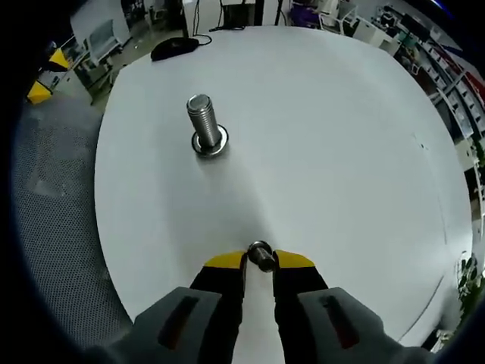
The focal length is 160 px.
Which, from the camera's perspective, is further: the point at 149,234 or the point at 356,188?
the point at 356,188

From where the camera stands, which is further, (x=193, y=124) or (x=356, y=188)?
(x=356, y=188)

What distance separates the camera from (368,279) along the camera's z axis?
0.403ft

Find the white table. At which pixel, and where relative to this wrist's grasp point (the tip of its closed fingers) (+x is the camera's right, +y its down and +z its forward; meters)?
(326, 129), offset (0.081, -0.121, 0.049)

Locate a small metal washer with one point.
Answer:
(262, 254)

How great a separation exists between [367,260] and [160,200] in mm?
234

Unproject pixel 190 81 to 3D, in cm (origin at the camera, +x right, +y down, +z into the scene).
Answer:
(-9.4, -15.4, 19.8)

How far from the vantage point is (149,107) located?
0.18m

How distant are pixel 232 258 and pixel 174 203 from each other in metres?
0.09

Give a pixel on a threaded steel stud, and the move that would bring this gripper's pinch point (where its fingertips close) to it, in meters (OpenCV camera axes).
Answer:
(202, 119), offset (-0.048, -0.102, -0.018)

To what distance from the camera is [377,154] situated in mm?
171

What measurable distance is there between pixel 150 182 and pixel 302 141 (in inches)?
6.83

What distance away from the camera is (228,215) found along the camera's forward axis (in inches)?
5.63

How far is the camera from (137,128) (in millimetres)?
171

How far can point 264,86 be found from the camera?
195mm

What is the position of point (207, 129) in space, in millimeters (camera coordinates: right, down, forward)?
(-36, -43, 122)

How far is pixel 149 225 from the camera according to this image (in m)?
0.14

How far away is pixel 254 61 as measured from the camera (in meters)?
0.22

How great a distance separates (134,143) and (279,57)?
0.906 ft
